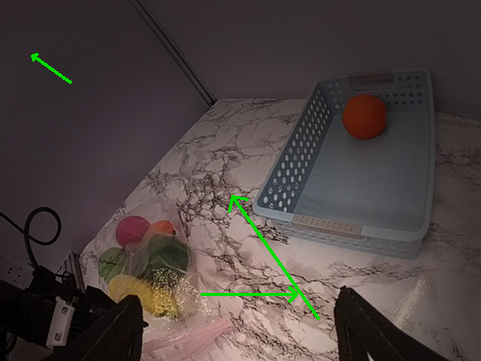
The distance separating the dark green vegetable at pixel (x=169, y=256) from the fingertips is 35 centimetres.
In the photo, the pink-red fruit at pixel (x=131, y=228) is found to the left of the gripper.
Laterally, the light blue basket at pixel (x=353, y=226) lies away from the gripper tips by 12 centimetres to the right.
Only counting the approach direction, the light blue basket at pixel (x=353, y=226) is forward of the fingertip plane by 13 centimetres.
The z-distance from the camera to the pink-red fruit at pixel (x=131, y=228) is 49 centimetres.
